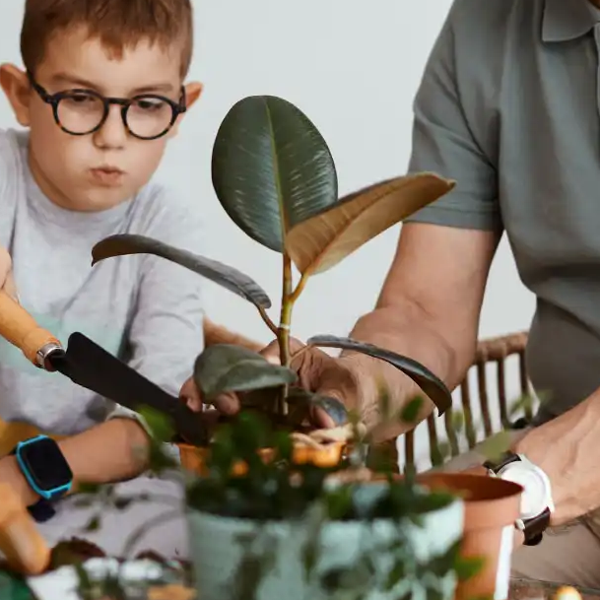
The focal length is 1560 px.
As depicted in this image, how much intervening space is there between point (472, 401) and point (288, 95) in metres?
1.25

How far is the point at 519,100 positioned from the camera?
1.74 metres

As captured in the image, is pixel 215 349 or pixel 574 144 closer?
pixel 215 349

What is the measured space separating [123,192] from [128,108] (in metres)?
0.11

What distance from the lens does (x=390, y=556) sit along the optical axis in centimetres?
79

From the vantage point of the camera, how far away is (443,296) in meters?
1.79

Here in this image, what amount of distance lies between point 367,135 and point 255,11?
39 cm

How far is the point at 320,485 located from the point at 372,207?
0.81 feet

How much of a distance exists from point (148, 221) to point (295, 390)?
84 centimetres

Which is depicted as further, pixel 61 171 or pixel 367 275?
pixel 367 275

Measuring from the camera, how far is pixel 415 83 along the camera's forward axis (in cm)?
362

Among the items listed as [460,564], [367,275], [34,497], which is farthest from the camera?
[367,275]

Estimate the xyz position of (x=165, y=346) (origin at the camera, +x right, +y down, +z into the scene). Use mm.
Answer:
(-149, 51, 1731)

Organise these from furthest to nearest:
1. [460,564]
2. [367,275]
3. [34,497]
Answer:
[367,275] > [34,497] > [460,564]

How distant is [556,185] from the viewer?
1.68 m

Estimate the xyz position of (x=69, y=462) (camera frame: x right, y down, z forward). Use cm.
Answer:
(-23, 16, 157)

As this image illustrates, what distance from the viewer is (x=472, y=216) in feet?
5.88

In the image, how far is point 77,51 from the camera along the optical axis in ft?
5.67

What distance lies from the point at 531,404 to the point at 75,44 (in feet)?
3.20

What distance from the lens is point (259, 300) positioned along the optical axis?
106 cm

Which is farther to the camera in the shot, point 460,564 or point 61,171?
point 61,171

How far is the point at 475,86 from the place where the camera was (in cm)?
176

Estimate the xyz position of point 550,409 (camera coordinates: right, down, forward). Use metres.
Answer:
(0.28, 0.12, 1.74)
